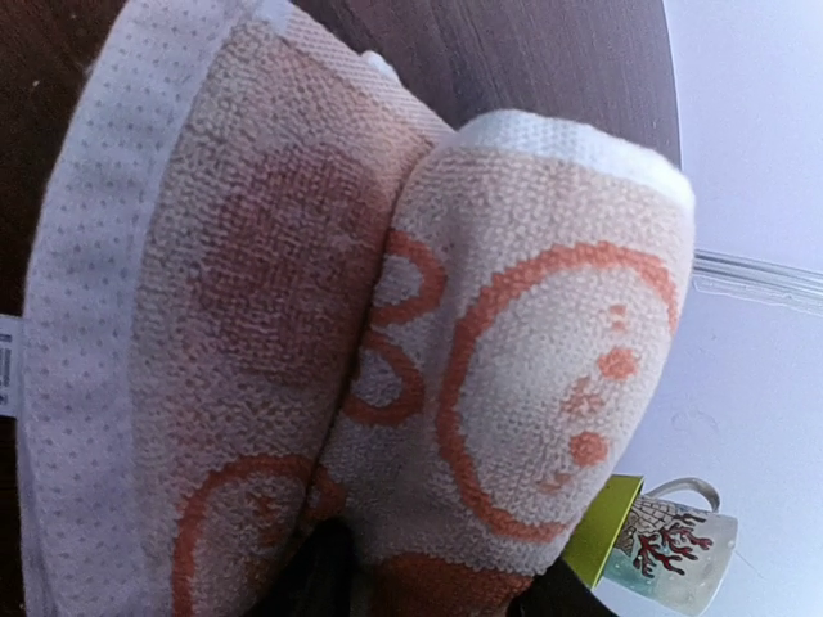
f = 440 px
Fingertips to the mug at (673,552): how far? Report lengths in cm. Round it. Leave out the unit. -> 29
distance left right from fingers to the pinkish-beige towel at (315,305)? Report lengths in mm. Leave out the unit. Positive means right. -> -19
